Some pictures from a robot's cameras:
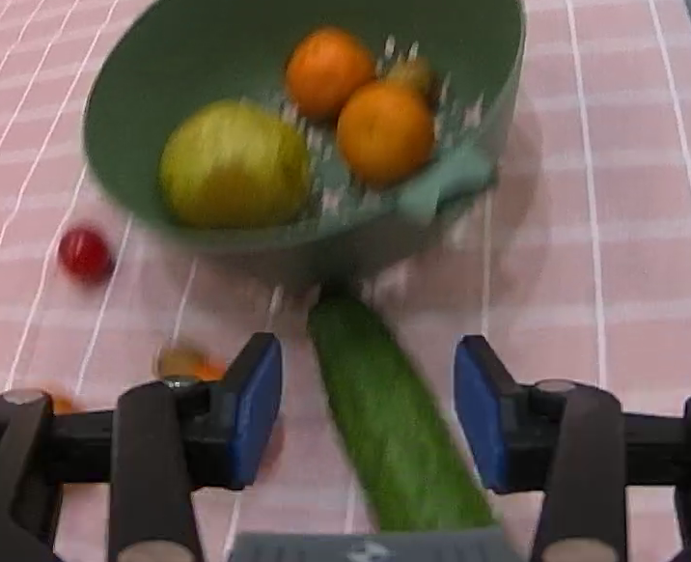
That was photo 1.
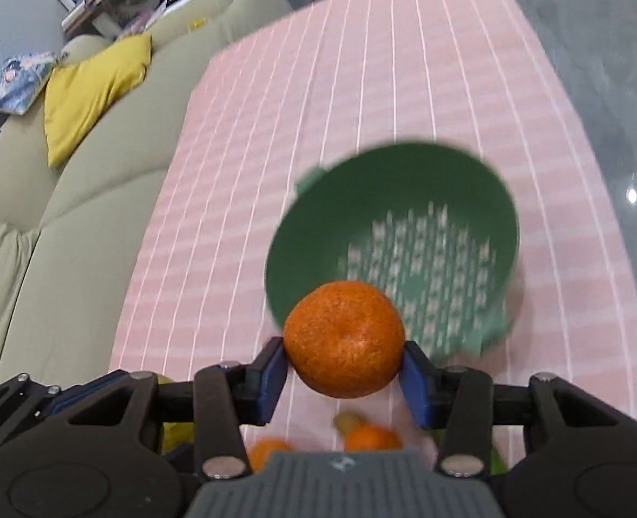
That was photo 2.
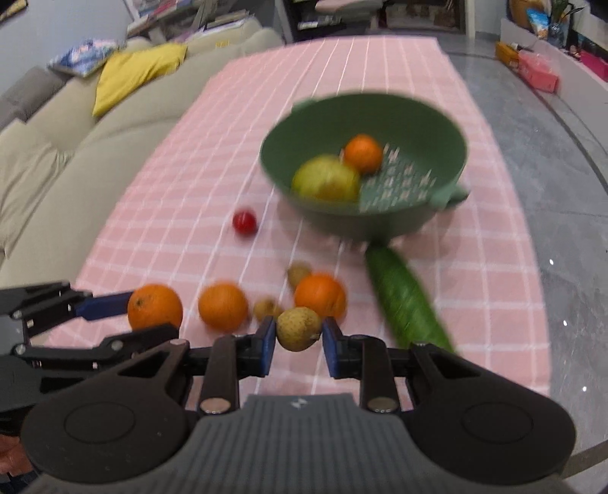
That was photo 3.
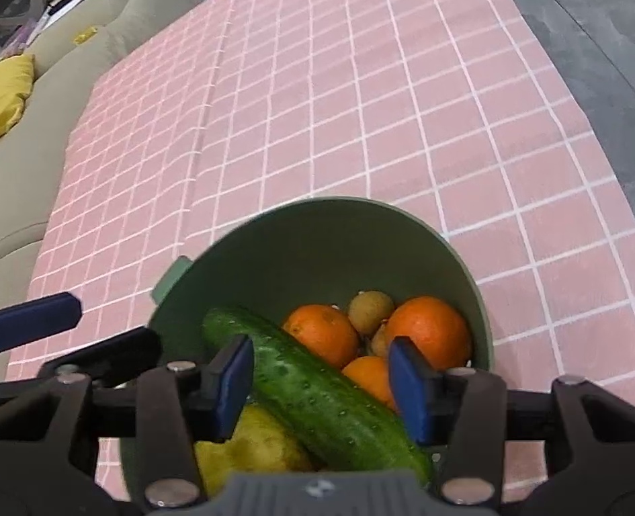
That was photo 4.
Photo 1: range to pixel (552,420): 0.102 m
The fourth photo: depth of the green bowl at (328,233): 0.264 m
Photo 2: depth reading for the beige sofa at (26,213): 0.989 m
